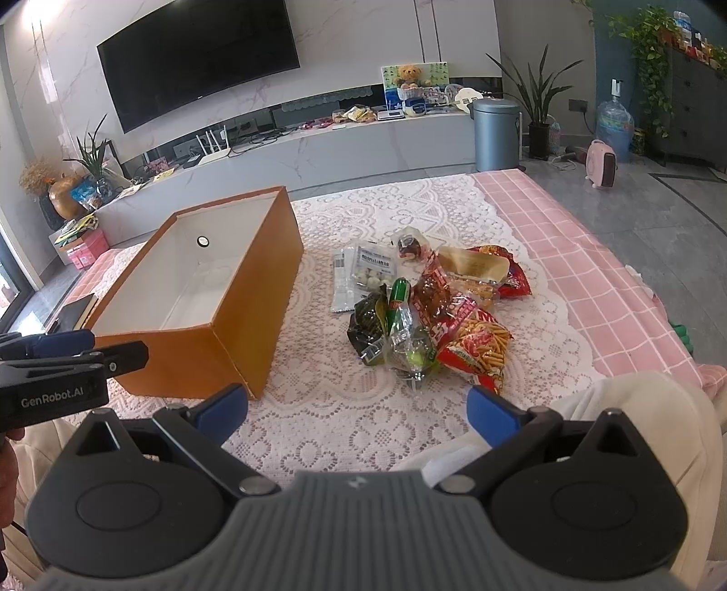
Question: How far does the red chip bag @ (477, 346) lie from the point of view of this shot? Measure in inches.
Answer: 11.6in

Question: What is the depth value of point (403, 332)? Measure in inches.
Answer: 11.9in

Question: Please tell me the depth of point (627, 275) as seen from the camera. Measure in inches.
Answer: 15.1in

Question: How far back from the lens is the pink checked cloth @ (591, 272)? Measure in inches.
Answer: 15.8in

Question: What's the depth of point (478, 34) in this frame? Measure in inches.
Answer: 56.6in

Question: Range to point (142, 272)? Measure in inches.
Answer: 17.0in

Question: Of the two, point (70, 241) and point (501, 213), which one is farther back?
Answer: point (70, 241)

Question: Estimate the real-world distance between the pink checked cloth @ (591, 272) and point (70, 241). Measure in inches.
Answer: 105.5in

